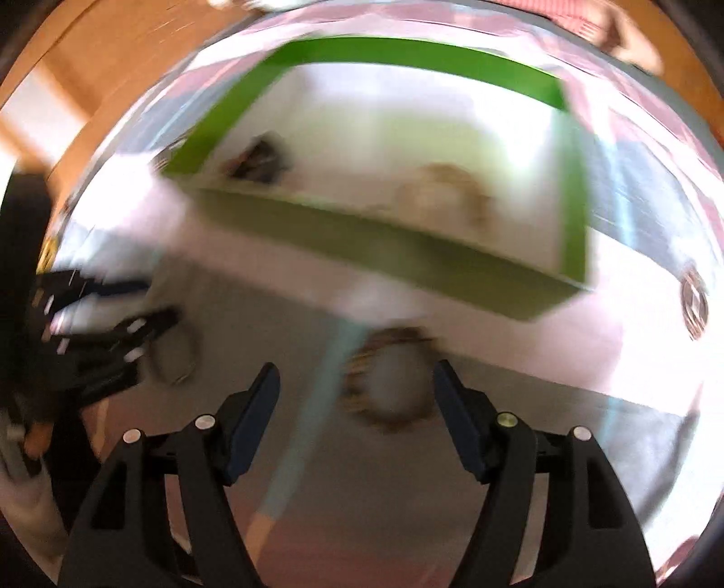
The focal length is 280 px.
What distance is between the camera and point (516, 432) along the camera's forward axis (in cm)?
6.3

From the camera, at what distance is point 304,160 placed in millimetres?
222

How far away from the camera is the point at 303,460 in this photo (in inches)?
6.08

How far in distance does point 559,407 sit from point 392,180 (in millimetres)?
206

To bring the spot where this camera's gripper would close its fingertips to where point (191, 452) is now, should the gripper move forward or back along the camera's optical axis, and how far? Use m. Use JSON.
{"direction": "back", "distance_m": 0.073}

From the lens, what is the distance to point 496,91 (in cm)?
18.0

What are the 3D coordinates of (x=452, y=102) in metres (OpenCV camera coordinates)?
(0.094, -0.191, 0.216)

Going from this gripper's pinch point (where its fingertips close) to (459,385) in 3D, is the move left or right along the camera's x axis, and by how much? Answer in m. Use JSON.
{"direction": "right", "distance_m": 0.035}

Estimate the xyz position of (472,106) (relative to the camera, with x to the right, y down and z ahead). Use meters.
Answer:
(0.113, -0.185, 0.211)

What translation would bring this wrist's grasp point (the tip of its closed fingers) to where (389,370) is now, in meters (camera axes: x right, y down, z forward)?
(0.018, 0.009, 0.035)

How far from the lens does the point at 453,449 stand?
144 millimetres

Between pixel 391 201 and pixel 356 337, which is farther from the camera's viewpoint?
pixel 391 201

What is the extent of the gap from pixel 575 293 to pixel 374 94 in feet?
0.879

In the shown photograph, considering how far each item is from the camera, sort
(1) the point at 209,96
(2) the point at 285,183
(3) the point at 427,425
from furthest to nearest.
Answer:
1. (1) the point at 209,96
2. (2) the point at 285,183
3. (3) the point at 427,425

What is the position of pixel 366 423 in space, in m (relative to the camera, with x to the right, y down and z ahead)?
(0.006, 0.077, 0.157)

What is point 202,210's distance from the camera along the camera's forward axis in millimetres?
178

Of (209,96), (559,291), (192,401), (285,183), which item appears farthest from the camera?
(209,96)

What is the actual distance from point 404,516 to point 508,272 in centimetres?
15.6

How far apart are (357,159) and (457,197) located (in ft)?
0.288

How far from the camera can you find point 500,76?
0.163 metres

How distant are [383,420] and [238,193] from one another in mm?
153

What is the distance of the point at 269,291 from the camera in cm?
19.1

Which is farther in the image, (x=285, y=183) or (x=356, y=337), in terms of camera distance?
(x=285, y=183)

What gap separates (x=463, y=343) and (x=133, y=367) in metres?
0.192

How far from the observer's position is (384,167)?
20.8cm

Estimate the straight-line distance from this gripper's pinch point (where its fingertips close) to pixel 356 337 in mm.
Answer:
45
